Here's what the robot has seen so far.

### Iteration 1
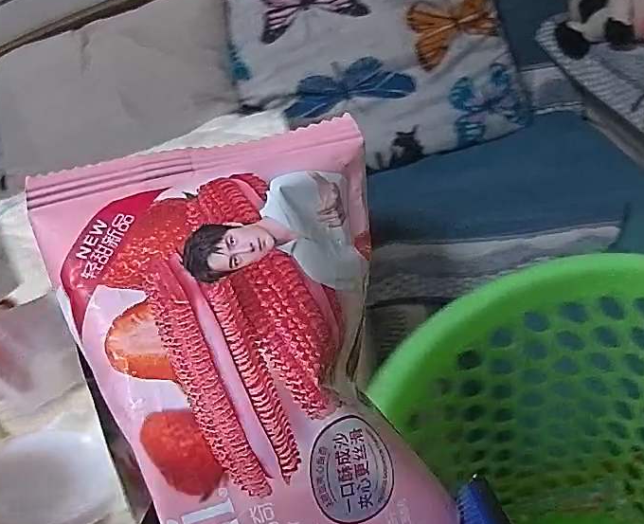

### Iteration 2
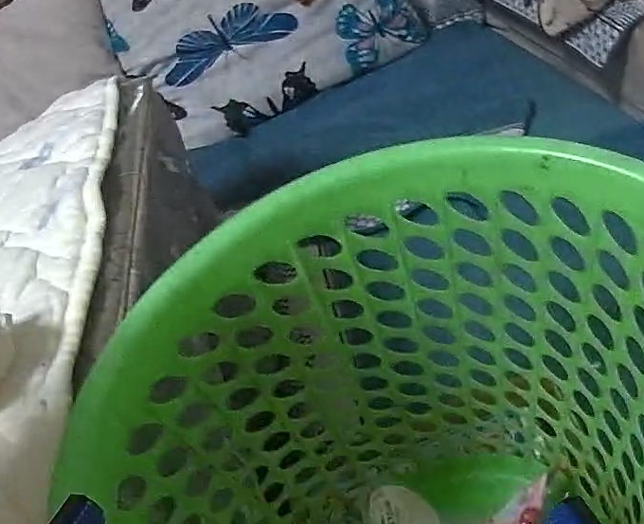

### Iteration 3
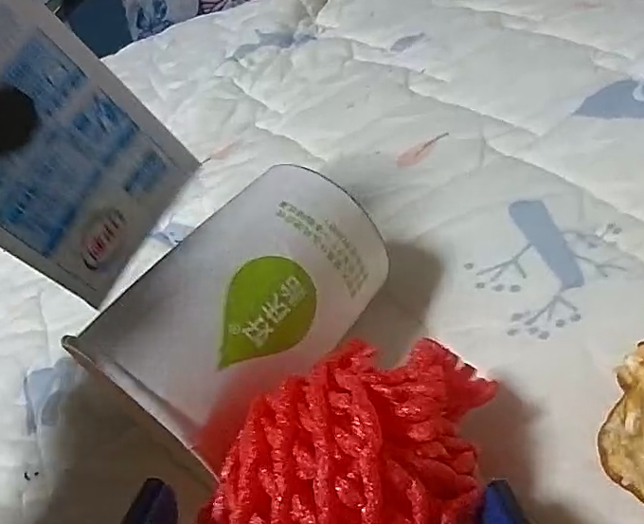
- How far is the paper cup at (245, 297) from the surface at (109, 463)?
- It comes to 98 mm.
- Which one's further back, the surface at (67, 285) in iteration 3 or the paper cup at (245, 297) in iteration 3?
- The surface at (67, 285) in iteration 3 is further.
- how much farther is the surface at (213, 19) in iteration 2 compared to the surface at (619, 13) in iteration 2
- Around 379 mm, I think.
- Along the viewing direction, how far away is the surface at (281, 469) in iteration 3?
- I'd say 106 mm.
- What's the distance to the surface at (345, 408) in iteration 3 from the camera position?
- 111 mm.
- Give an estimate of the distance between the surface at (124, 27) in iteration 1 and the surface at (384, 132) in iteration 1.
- They're about 592 mm apart.
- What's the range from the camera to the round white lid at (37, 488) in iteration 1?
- Looks like 229 mm.
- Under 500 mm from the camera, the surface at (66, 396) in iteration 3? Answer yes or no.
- Yes
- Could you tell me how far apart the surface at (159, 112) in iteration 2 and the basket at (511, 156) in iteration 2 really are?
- Looks like 350 mm.
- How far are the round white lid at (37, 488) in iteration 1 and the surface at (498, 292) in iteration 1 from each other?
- Straight line: 241 mm.
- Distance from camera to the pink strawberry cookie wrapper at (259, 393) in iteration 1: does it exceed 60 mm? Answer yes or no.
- Yes
